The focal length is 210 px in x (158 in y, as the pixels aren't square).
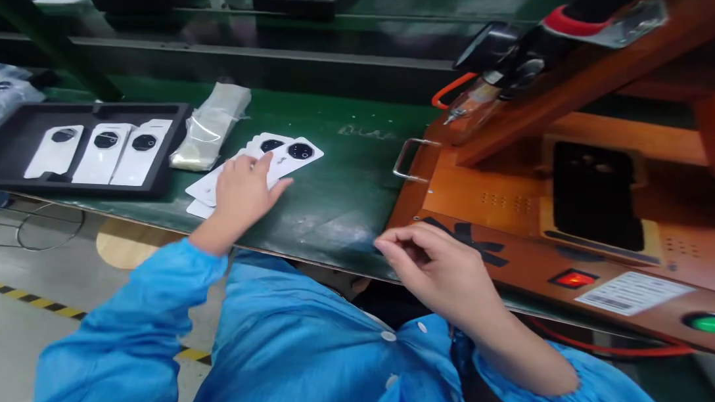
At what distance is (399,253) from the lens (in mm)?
245

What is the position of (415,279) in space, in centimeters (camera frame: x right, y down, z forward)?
(4.9, 9.7, 22.9)

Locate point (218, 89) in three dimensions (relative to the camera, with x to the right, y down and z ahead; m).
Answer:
(-0.297, -0.337, 0.397)

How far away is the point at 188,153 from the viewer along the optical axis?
30.8 cm

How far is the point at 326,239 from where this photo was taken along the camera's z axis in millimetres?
356

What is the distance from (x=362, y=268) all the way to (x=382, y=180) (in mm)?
215

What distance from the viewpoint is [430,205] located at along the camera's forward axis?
311 millimetres

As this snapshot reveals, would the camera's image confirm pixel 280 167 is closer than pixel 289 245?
No

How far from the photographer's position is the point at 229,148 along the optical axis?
14.50 inches

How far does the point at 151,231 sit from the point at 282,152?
0.559 meters

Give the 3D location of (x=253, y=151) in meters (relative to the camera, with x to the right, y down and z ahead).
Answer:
(-0.198, -0.133, 0.379)

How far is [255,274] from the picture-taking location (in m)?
0.450

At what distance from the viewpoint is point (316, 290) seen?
0.424 metres

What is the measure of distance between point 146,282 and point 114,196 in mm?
266

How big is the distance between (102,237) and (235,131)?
2.077ft

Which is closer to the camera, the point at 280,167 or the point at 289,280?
the point at 280,167

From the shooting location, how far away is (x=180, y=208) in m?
0.294

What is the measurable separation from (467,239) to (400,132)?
320mm

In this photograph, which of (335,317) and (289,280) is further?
(289,280)

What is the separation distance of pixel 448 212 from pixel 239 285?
0.441 meters

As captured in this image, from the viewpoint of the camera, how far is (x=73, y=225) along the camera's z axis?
2.368 ft
